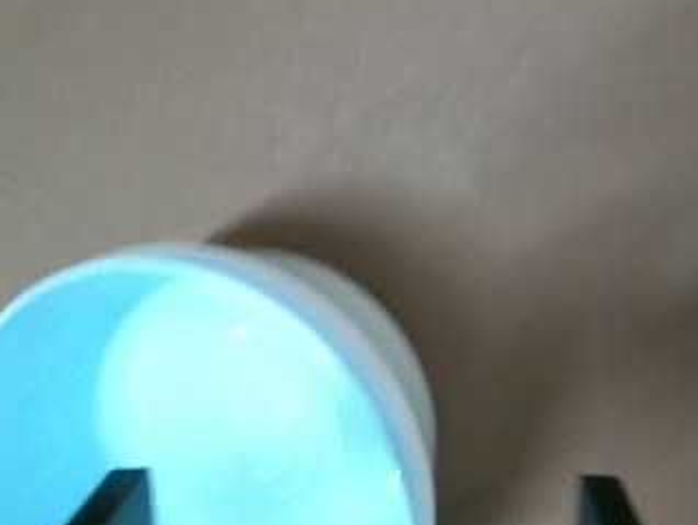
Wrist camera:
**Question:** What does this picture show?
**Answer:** A blurry close-up shows a round container, white outside and light blue inside, on a plain brownish-grey surface, with dark gripper tips at the bottom edge.

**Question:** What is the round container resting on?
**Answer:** It is resting on a plain brownish-grey surface.

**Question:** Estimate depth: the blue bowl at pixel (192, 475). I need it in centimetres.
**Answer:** 24.7

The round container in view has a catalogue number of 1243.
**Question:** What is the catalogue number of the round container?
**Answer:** Its catalogue number is 1243.

